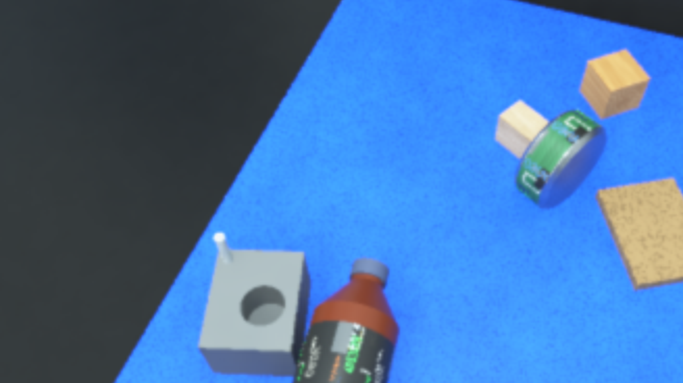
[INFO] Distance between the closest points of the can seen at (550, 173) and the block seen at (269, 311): 19 cm
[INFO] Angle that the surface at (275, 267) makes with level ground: 0°
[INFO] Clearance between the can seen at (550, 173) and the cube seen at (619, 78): 6 cm
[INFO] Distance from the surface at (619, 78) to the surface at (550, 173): 16 cm
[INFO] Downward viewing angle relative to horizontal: 54°
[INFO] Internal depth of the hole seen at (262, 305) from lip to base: 3 cm
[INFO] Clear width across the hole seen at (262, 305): 3 cm
